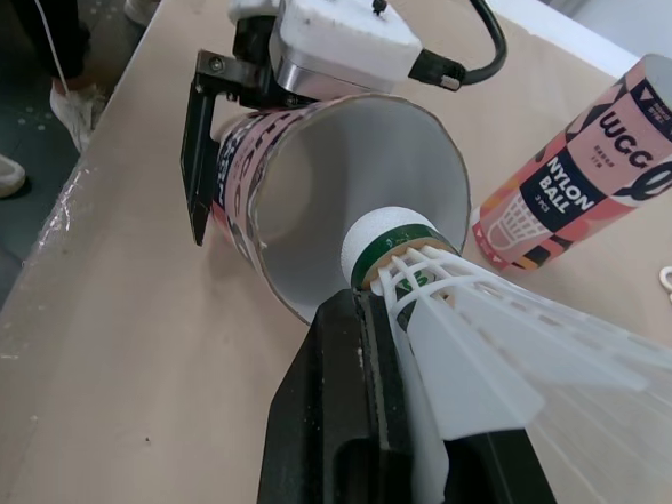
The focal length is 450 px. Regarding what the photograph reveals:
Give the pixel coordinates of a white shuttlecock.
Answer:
(471, 340)

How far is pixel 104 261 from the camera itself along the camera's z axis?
22.7cm

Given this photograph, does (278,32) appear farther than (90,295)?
No

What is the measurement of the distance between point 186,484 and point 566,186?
26.2 cm

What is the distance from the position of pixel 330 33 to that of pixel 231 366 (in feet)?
0.52

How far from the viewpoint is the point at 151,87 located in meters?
0.30

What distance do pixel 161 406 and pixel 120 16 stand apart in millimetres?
1380

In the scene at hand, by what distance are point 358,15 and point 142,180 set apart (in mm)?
169

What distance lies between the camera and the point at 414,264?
86mm

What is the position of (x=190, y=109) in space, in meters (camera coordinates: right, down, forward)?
(-0.063, -0.061, 0.192)

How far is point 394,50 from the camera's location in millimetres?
145

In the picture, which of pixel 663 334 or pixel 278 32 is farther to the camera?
pixel 663 334

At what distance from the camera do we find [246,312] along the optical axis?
0.788ft

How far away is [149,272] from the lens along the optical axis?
0.23 m

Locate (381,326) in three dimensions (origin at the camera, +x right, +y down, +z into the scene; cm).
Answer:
(0.7, 1.2, 7.1)

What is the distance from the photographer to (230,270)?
0.25 metres

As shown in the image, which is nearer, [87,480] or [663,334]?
[87,480]

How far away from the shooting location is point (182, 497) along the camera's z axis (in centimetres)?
18.6
